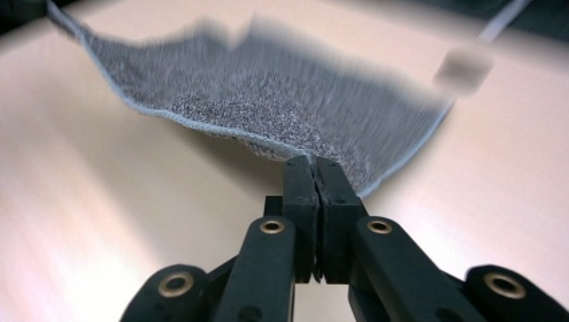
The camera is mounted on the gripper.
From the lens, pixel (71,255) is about 23.0 centimetres away.
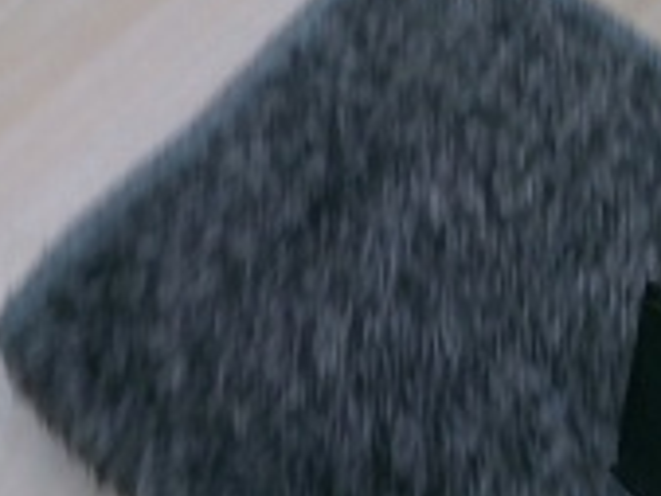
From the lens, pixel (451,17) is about 20.1 centimetres away.
